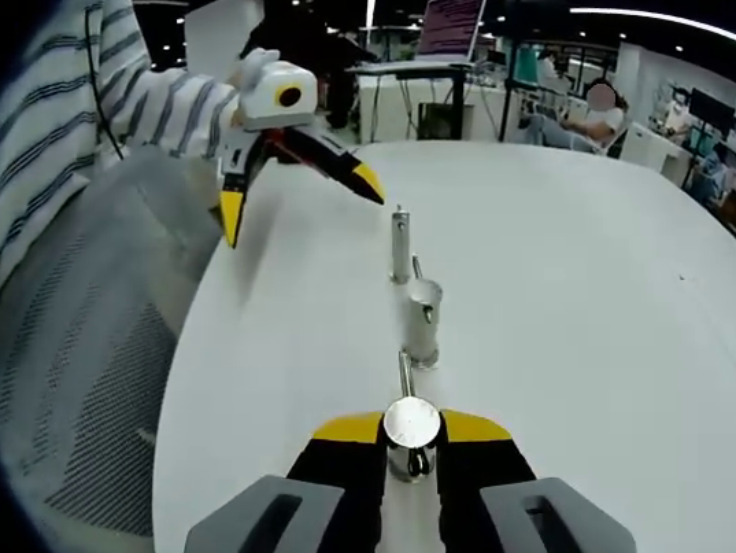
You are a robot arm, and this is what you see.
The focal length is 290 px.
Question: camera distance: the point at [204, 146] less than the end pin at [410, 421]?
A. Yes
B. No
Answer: B

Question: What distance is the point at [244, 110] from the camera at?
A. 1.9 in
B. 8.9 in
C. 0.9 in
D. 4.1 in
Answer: B

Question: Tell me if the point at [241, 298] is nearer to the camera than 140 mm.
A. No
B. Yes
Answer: A

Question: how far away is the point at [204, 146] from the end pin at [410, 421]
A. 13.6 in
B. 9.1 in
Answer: A

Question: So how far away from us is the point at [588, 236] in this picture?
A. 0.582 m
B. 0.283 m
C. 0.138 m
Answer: B

